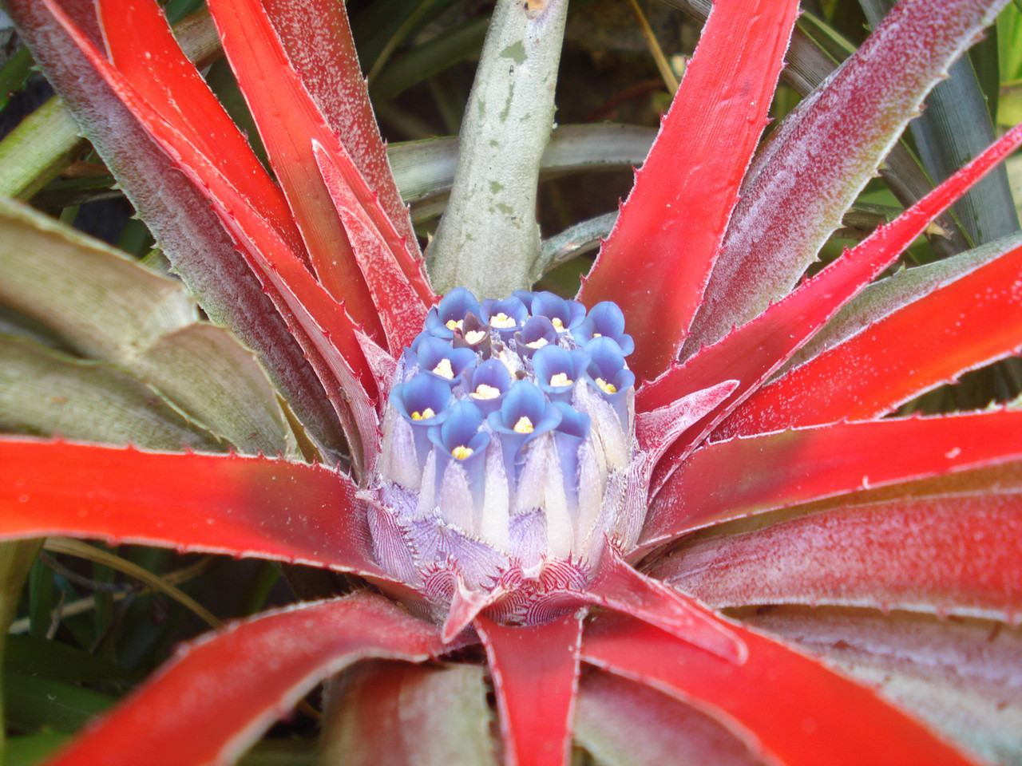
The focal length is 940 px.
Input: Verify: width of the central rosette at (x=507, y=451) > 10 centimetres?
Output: No
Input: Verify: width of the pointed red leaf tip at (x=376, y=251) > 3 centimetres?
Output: No
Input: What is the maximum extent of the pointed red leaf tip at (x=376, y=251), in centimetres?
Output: 6.7 centimetres
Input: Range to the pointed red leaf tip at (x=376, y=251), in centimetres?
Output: 27.8 centimetres
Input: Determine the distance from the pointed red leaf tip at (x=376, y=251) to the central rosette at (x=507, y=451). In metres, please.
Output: 0.080 metres
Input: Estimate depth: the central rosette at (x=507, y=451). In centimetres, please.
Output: 23.6 centimetres
